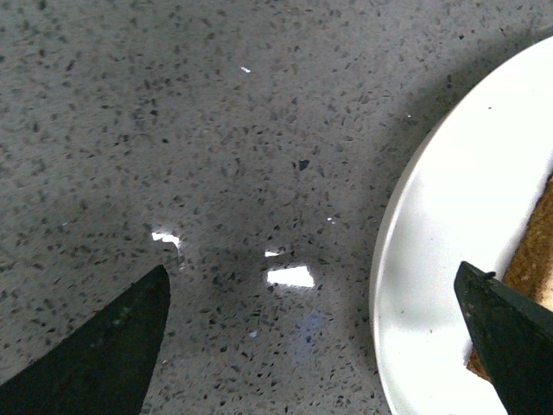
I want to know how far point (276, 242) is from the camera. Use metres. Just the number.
0.118
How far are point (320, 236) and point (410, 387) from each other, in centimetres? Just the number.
6.9
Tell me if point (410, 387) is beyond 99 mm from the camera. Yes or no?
yes
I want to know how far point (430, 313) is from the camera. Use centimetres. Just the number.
13.1
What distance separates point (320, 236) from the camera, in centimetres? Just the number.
12.1
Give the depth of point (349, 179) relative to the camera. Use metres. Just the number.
0.121
